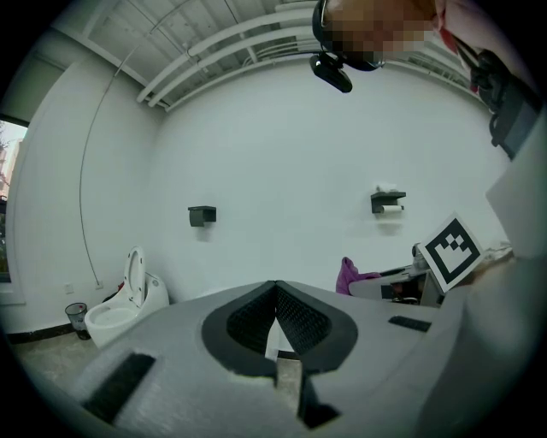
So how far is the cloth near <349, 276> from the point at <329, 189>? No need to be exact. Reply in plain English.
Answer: Roughly 58cm.
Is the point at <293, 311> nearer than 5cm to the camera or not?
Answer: no
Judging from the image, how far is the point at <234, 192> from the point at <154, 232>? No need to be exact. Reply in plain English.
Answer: 106cm or so.
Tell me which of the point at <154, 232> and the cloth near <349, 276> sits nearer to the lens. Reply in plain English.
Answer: The cloth near <349, 276> is closer.
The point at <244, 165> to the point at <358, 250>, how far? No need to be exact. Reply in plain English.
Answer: Roughly 87cm in a straight line.
